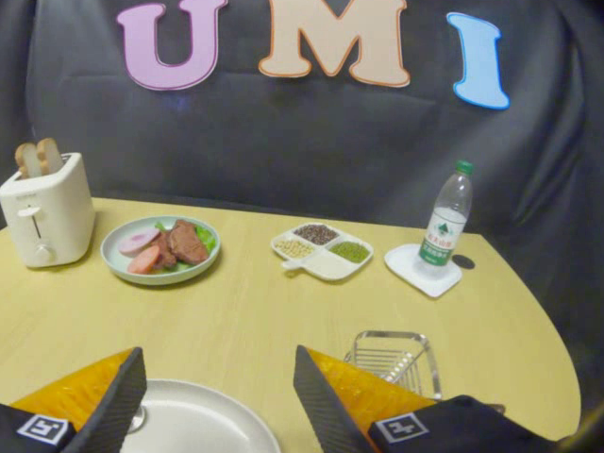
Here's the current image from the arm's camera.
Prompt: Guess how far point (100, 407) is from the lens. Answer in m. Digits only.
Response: 0.068

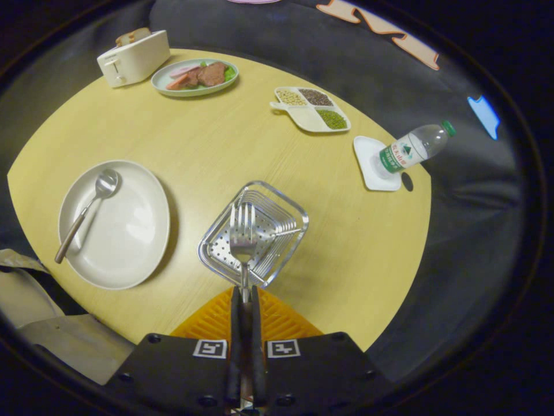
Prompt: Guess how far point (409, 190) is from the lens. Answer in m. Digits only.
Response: 0.381

